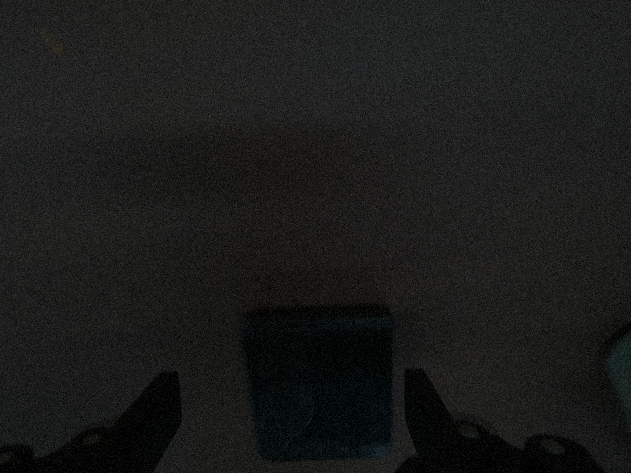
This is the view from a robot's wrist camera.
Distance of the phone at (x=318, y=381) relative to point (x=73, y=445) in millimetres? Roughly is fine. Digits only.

110

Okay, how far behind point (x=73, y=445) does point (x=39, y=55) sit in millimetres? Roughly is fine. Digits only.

54

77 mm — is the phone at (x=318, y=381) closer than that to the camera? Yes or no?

No.

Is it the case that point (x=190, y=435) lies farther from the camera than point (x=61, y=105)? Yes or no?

Yes.

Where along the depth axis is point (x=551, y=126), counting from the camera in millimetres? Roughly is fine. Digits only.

162

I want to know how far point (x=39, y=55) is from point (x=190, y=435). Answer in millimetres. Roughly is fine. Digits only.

202

